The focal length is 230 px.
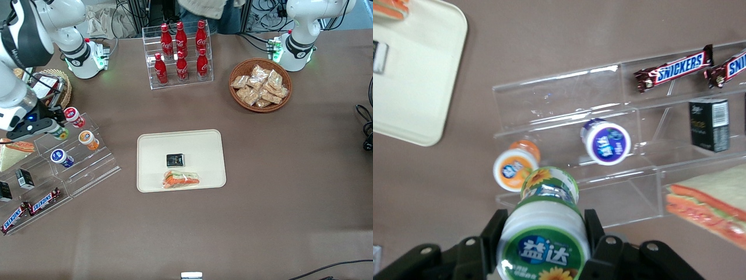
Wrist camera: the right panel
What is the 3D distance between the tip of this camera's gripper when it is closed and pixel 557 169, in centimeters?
5.1

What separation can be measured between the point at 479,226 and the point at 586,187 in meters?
0.242

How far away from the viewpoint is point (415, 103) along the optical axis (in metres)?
0.429

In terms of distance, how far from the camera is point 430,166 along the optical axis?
1.486ft

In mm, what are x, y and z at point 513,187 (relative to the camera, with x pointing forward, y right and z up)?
(288, -62, -61)

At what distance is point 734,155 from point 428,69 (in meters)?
0.536

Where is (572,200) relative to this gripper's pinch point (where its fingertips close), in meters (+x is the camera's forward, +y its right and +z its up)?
(0.004, 0.017, 0.011)

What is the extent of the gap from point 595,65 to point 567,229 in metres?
0.368

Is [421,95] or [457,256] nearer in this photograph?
[457,256]

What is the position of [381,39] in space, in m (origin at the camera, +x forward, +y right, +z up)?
(0.406, -0.328, 0.184)

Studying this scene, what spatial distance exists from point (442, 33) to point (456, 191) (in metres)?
0.307

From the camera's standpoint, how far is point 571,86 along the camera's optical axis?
1.424 feet

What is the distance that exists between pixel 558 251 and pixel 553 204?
26 millimetres

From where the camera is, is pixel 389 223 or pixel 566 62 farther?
pixel 389 223

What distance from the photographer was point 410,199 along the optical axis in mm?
463

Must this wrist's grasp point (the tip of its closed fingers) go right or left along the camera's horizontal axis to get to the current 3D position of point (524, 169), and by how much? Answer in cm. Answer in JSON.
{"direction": "left", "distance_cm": 3.8}

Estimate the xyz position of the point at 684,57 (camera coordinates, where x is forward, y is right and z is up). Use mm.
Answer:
(389, 214, 144)

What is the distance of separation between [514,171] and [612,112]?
246 millimetres

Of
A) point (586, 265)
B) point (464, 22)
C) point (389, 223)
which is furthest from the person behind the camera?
point (389, 223)

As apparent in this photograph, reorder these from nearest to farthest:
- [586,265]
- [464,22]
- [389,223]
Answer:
[586,265]
[464,22]
[389,223]

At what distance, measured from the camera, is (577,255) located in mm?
123

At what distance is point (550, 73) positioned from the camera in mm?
429

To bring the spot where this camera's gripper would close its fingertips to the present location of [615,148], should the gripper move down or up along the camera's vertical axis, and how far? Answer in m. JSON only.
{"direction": "up", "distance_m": 0.043}

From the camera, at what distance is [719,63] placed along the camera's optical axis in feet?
1.423

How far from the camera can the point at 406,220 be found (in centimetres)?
47.0

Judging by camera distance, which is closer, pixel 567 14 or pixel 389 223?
pixel 567 14

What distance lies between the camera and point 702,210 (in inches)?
10.77
